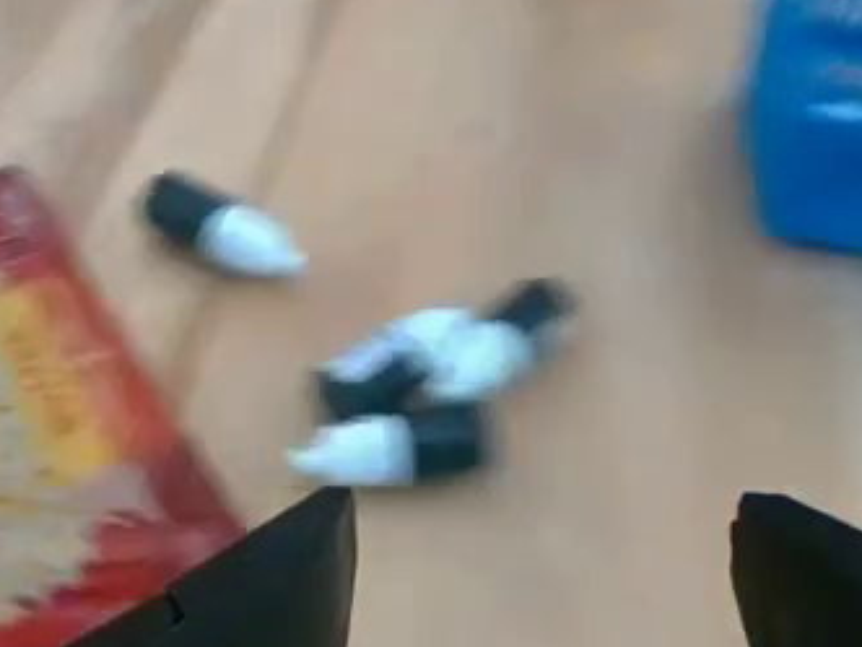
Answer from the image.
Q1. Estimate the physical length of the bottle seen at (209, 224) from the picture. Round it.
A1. Around 5 cm.

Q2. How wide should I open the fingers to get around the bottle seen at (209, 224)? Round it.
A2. Around 2 cm.

